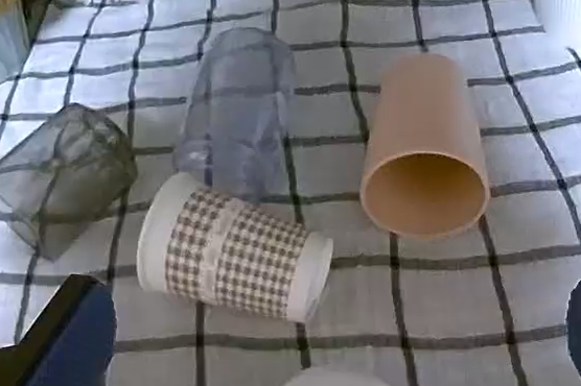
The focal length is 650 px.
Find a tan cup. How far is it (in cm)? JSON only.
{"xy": [425, 150], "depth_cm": 34.5}
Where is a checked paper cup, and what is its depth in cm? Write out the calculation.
Location: (232, 251)
Edge pixels: (216, 305), (252, 204)
Size in pixels = sqrt((252 - 216)^2 + (305 - 204)^2) = 107 px
Physical size ≈ 5.9 cm
Distance from the camera = focal length * physical size / size in pixels = 650 * 5.9 / 107 = 35.8 cm
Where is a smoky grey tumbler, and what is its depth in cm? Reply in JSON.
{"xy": [60, 173], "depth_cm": 39.8}
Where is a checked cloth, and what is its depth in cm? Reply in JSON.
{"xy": [498, 330], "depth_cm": 33.7}
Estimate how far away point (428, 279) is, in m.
0.37
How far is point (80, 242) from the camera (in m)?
0.40
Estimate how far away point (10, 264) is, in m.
0.39
